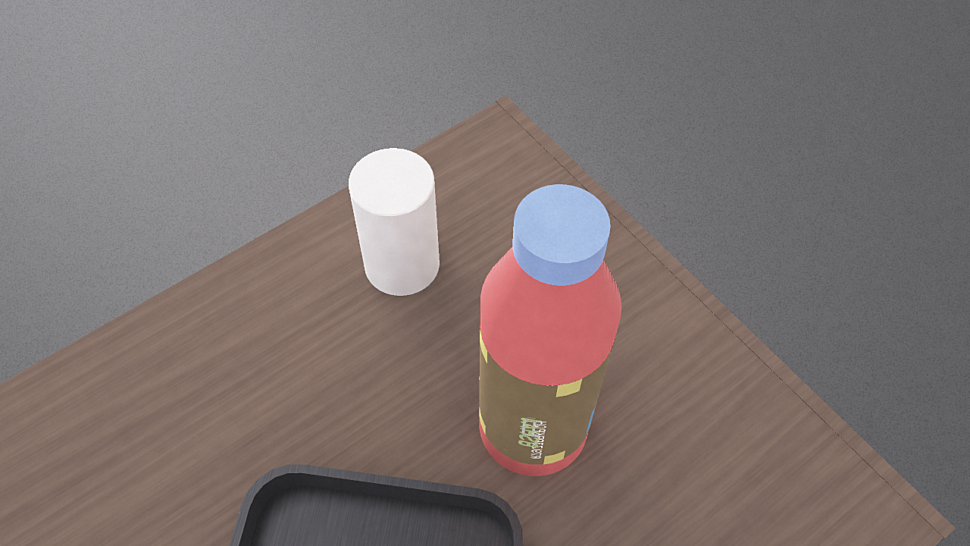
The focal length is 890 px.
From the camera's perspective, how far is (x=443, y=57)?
1569 mm

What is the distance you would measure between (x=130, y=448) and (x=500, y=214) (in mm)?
215

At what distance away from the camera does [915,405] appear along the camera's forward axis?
48.26 inches

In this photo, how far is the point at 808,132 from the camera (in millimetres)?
1485

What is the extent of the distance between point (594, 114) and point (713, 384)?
112.4 cm

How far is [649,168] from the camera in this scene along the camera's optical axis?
4.728 ft

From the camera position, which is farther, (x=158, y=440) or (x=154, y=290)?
(x=154, y=290)

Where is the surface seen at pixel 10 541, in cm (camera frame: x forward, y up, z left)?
(38.4, -11.5, 20.4)

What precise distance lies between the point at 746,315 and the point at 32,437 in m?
1.07

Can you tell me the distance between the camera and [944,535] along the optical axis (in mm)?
389

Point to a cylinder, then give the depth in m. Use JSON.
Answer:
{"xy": [395, 220], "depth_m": 0.395}

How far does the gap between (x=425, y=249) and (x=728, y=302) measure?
96.7cm

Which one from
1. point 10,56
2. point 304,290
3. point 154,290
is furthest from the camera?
point 10,56

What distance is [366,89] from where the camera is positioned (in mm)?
1526

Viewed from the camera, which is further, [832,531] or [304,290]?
[304,290]

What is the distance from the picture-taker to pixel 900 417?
47.88 inches

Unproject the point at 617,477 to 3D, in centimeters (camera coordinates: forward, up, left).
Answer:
(40.2, -9.2, -6.0)

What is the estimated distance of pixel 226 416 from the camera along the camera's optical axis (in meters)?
0.41
